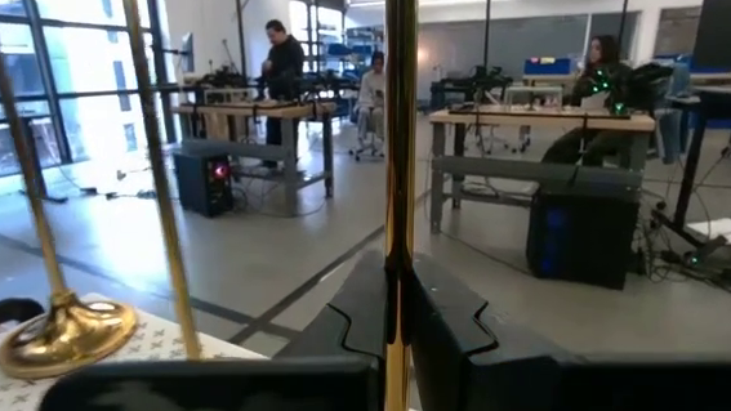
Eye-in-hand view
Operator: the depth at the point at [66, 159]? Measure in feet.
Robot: 15.2 ft
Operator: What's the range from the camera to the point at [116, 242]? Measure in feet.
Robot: 9.5 ft
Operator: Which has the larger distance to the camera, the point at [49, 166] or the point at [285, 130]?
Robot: The point at [49, 166]
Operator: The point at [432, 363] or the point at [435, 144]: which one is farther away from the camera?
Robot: The point at [435, 144]
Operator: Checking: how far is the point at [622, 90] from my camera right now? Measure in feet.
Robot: 8.2 ft
